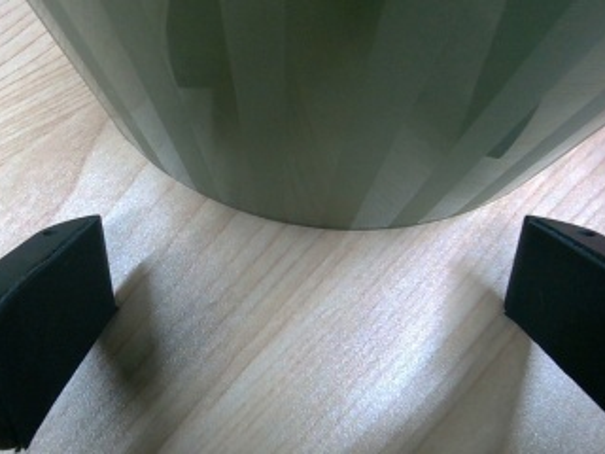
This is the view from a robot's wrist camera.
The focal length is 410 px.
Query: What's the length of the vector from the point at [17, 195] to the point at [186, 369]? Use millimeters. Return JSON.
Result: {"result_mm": 64}
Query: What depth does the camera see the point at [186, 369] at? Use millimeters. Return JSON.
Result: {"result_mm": 88}
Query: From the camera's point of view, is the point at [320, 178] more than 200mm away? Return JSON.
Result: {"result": false}
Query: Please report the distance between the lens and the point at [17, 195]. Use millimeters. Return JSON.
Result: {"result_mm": 102}
